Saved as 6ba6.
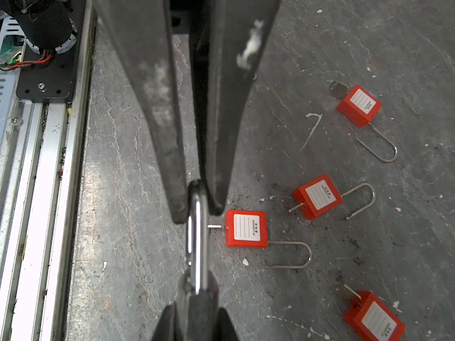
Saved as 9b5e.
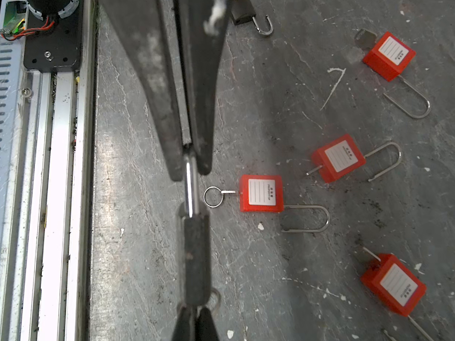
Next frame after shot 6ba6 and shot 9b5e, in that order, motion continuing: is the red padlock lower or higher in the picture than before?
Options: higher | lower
higher
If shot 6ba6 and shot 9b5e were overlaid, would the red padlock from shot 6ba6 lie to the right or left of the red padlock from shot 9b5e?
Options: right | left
left
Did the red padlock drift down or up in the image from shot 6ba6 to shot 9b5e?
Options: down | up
up
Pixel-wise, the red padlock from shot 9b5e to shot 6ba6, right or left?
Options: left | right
left
